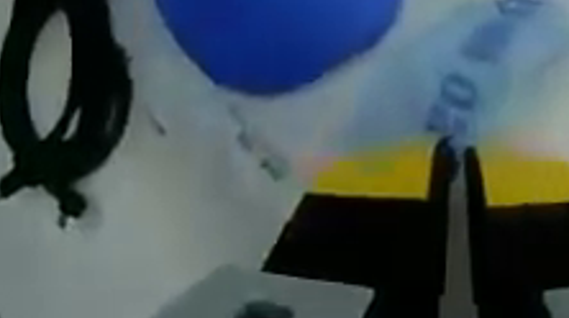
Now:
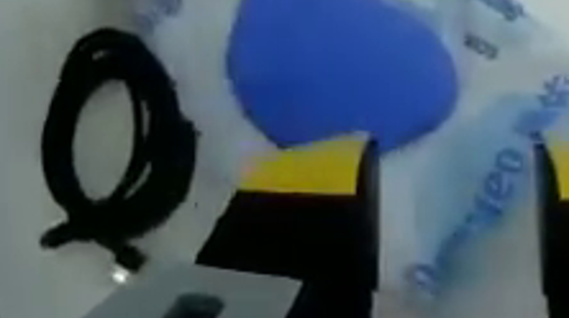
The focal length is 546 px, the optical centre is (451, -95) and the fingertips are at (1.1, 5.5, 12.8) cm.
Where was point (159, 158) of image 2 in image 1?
[94, 89]
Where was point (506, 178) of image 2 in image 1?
[451, 113]
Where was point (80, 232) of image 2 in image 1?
[29, 177]
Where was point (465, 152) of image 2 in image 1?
[407, 74]
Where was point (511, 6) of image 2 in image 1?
out of view
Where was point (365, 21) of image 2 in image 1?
out of view
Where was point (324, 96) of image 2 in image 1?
[256, 13]
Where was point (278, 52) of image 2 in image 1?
out of view
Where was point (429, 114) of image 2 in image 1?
[368, 27]
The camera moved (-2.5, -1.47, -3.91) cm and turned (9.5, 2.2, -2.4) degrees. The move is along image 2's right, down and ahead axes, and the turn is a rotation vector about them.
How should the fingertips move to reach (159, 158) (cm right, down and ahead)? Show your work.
In image 1: (94, 89)
Lens distortion: too large to triangulate
Depth ~ 19.1 cm
Right of the camera ~ -12.5 cm
Down from the camera ~ 10.8 cm
Offset = (right, down, depth) - fingertips = (-12.5, 10.8, 19.1) - (1.1, 5.5, 12.8) = (-13.6, 5.3, 6.3) cm
Between the fingers? no
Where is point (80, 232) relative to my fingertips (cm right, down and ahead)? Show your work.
In image 1: (29, 177)
Lens distortion: too large to triangulate
Depth ~ 17.0 cm
Right of the camera ~ -16.8 cm
Down from the camera ~ 14.8 cm
Offset = (right, down, depth) - fingertips = (-16.8, 14.8, 17.0) - (1.1, 5.5, 12.8) = (-17.9, 9.3, 4.2) cm
Between the fingers? no
